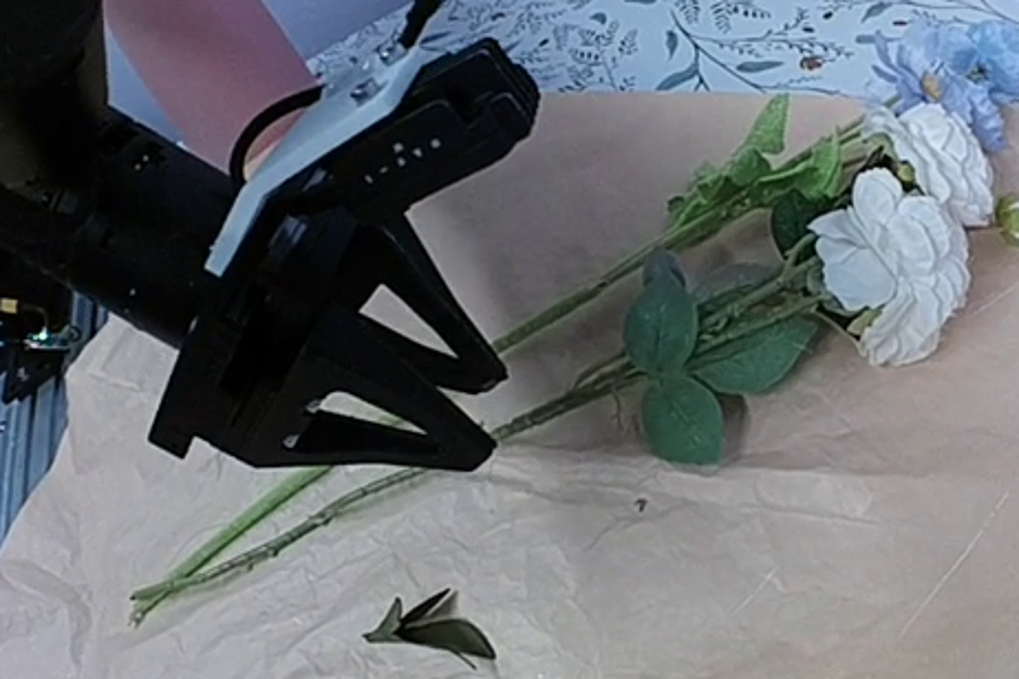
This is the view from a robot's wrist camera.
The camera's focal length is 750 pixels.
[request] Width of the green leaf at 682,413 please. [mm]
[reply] 32
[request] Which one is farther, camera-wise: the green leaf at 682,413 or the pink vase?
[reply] pink vase
